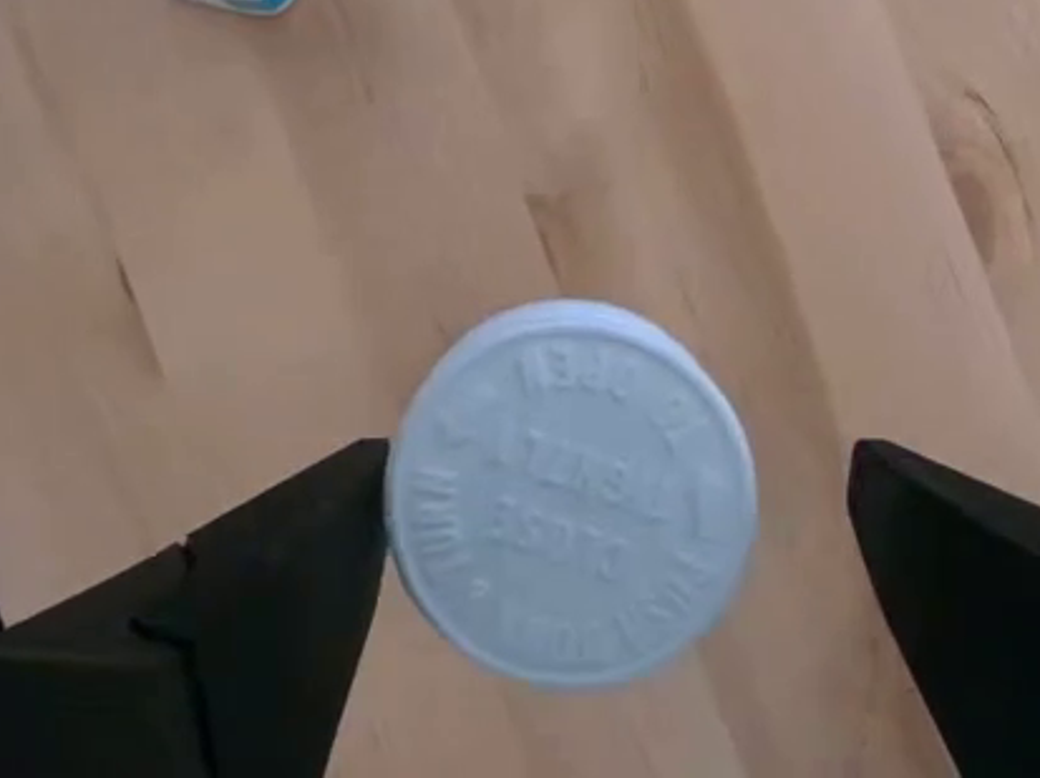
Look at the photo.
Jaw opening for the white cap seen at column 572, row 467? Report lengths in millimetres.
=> It measures about 42 millimetres.
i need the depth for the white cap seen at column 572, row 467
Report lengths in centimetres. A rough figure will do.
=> Depth: 9 centimetres.
